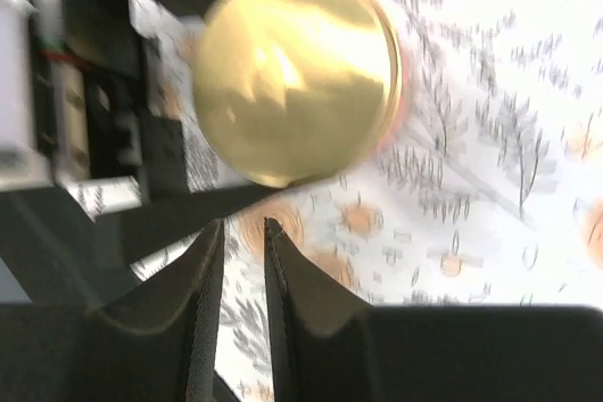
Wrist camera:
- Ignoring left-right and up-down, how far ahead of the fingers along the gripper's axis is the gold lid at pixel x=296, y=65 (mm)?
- ~53 millimetres
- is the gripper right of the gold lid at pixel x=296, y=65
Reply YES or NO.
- NO
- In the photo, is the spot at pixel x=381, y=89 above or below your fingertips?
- above
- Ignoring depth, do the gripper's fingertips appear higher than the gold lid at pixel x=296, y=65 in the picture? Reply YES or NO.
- NO
